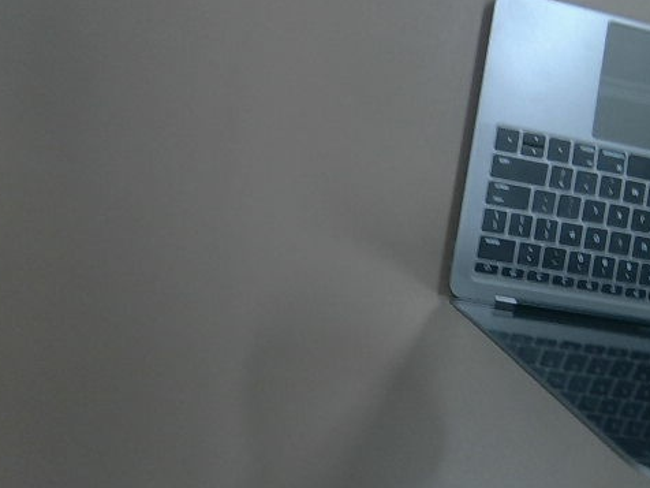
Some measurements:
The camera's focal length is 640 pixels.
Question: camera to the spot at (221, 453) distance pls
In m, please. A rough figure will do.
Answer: I'd estimate 0.40 m.

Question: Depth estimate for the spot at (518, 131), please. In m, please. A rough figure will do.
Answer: The depth is 0.43 m.

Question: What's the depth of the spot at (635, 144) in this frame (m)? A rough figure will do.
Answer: That's 0.45 m.

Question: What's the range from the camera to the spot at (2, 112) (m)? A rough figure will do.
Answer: 0.38 m, roughly.

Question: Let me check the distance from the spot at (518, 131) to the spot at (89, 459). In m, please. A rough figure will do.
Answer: Just about 0.35 m.

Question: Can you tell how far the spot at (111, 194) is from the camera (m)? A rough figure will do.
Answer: Around 0.39 m.

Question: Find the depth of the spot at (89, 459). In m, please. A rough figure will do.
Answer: The camera is 0.39 m from the spot at (89, 459).

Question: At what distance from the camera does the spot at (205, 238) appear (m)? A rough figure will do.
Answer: Estimated at 0.40 m.

